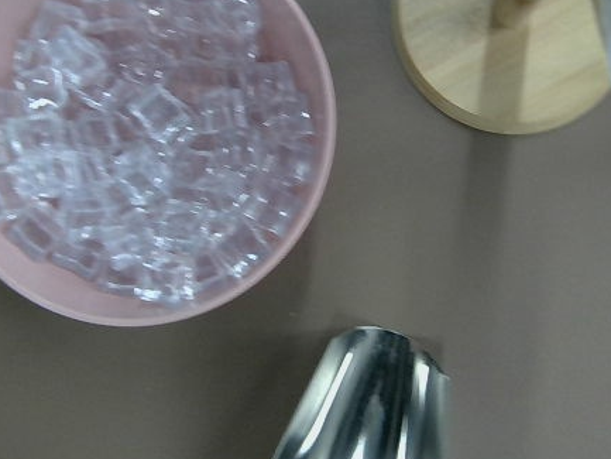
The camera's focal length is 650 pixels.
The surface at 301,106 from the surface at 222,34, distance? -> Around 0.061m.
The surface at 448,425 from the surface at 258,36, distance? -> Around 0.251m.
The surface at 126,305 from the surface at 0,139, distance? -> Around 0.110m.
